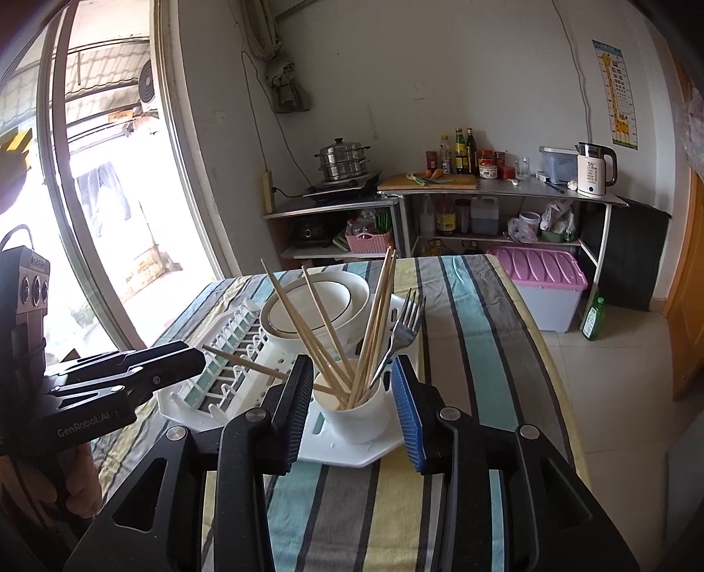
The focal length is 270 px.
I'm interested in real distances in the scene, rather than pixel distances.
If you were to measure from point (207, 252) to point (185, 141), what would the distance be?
58.4 cm

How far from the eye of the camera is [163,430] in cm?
29.3

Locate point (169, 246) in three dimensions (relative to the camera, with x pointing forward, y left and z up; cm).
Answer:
(288.9, 232.9, 63.2)

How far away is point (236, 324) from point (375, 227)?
925 mm

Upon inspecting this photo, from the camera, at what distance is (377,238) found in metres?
1.25

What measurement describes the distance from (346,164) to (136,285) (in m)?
3.34

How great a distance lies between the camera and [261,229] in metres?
1.39

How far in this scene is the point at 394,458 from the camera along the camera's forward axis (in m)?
0.23

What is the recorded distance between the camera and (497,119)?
42.11 inches

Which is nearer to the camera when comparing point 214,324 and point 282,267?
point 214,324

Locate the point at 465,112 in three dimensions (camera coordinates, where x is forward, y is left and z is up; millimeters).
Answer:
(1126, -627, 988)

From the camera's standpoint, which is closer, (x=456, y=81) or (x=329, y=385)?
(x=329, y=385)

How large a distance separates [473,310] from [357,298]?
191mm

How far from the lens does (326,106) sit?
1368 mm

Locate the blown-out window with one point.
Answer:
(110, 185)

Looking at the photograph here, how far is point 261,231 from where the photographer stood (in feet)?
4.57

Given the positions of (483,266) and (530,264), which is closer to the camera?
(483,266)

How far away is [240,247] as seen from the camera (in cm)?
128.3
